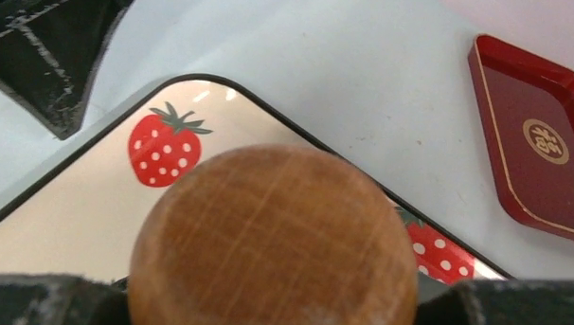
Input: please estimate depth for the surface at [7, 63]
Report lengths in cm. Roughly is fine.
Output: Approximately 16 centimeters
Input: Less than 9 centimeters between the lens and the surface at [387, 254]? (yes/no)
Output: Yes
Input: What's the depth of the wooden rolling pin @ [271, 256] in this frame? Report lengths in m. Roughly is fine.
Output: Approximately 0.06 meters
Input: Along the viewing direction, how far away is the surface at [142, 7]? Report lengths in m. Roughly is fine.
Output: Approximately 0.33 meters
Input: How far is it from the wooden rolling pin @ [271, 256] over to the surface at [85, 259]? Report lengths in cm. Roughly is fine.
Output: Approximately 19 centimeters
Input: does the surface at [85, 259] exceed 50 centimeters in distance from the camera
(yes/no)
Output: No
